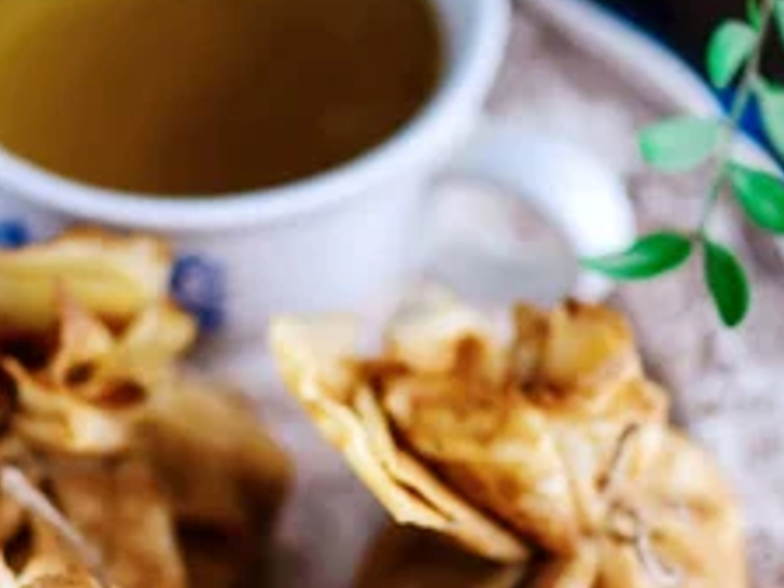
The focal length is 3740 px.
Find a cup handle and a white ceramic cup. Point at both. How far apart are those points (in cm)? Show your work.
Cup handle: at (558, 204), depth ≈ 56.6 cm
White ceramic cup: at (278, 222), depth ≈ 55.8 cm
Difference in the image plane ≈ 4.2 cm
Depth difference = 56.6 - 55.8 = 0.8 cm
Total distance = √(difference in the image plane² + depth difference²) = √(4.2² + 0.8²) = 4.3 cm
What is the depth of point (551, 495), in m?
0.524
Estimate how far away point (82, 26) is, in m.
0.604
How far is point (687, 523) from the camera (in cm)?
54.4
